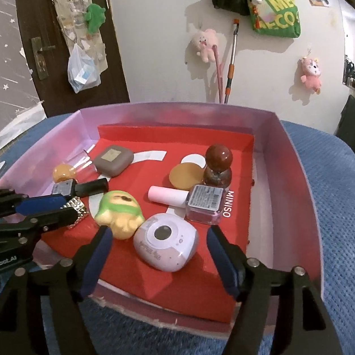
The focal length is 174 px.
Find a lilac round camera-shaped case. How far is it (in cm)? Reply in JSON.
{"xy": [167, 242], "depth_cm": 12.4}
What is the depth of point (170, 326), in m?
0.07
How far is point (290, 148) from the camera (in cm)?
12.2
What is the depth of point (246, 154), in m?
0.21
